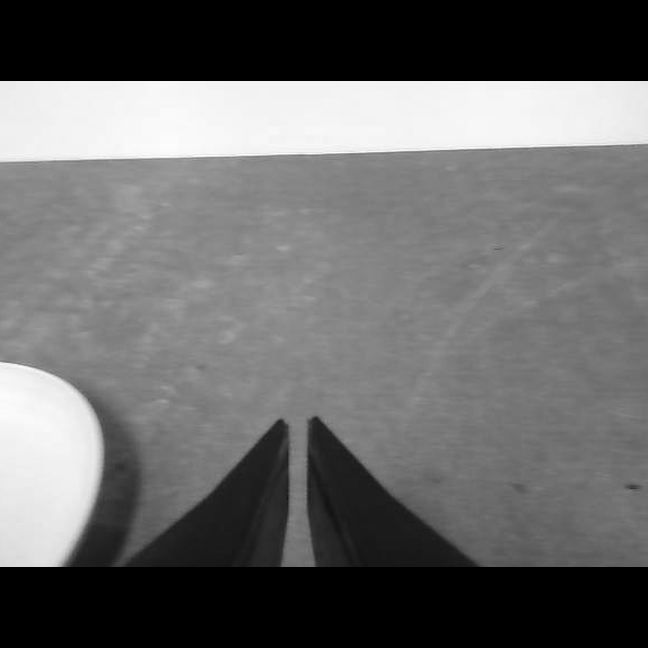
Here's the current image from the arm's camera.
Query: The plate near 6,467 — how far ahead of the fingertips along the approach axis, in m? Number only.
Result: 0.11
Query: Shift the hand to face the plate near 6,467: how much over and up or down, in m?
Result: left by 0.15; down by 0.10
